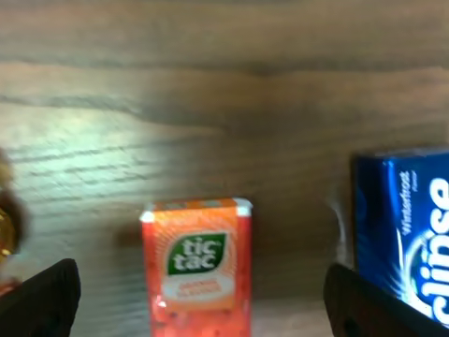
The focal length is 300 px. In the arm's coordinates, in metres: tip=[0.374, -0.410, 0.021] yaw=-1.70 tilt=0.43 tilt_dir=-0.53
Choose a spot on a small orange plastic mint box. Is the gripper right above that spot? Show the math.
Small orange plastic mint box: pixel (195, 262)
Going straight down, the gripper lands at: (193, 269)
Offset right in the image ≈ 0.001 m
Offset up in the image ≈ 0.002 m
Image right, in the arm's axes = (cos(yaw), sin(yaw)) = (cos(-1.70), sin(-1.70)) = (-0.129, -0.992)
Image up, in the arm's axes = (-sin(yaw), cos(yaw)) = (0.992, -0.129)
Move = offset right * image right + offset up * image up = 0.001 * (-0.129, -0.992) + 0.002 * (0.992, -0.129) = (0.002, -0.001) m
New position = tip + move = (0.374, -0.410) + (0.002, -0.001) = (0.376, -0.411) m
Distance to move = sqrt(0.002^2 + (-0.001)^2) = 0.002 m
Lined up (within 0.02 m)? 0.002 < 0.02, so yes
